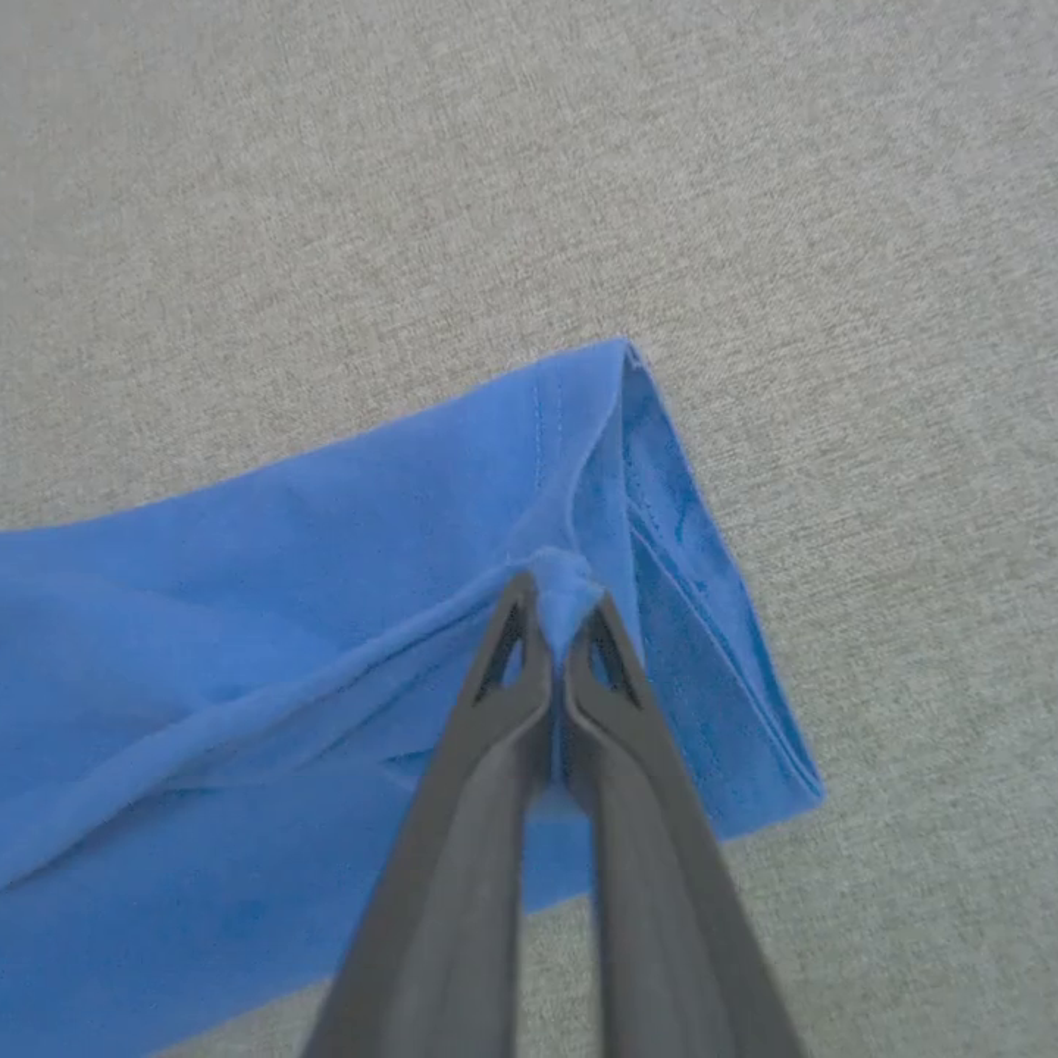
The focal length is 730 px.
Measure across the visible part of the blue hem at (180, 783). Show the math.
True size ≈ 11.2 cm
Edges: (83, 522), (262, 1004)
Size in the image = √((262 - 83)² + (1004 - 522)²) = 514 px
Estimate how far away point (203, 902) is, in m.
0.147
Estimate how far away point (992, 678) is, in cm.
13.4
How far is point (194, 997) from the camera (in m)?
0.149
